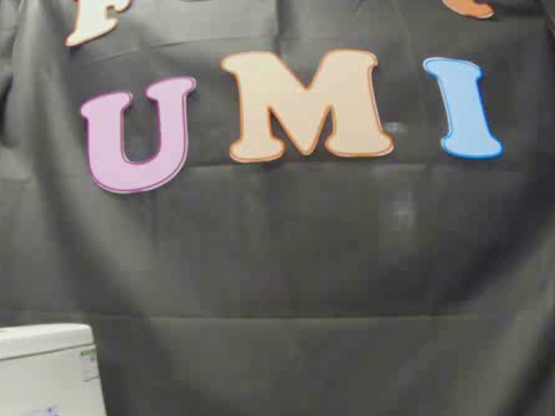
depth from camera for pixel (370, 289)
81.5 cm
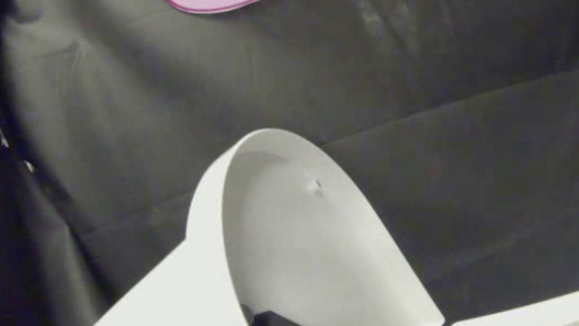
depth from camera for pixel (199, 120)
58.1 cm
